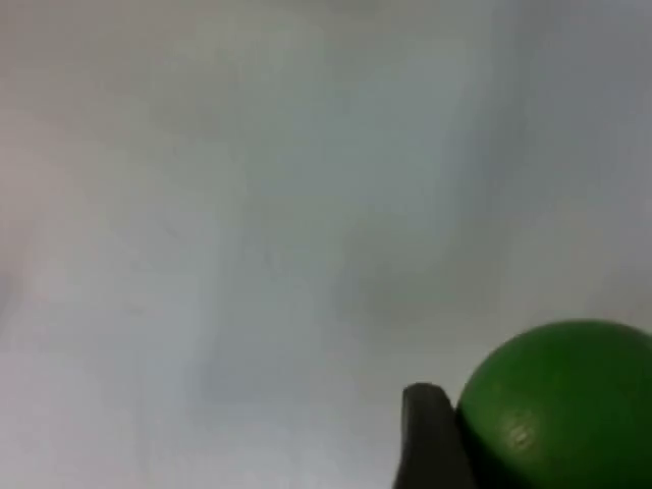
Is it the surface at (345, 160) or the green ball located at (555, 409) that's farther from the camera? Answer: surface at (345, 160)
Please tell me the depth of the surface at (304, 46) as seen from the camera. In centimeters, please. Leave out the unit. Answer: 17.0
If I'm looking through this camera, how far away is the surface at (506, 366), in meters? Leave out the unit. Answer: 0.109
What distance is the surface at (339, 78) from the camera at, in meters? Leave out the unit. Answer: 0.170
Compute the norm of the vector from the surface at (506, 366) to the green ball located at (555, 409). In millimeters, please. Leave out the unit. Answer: 12
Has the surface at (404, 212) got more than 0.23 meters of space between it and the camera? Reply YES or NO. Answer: NO
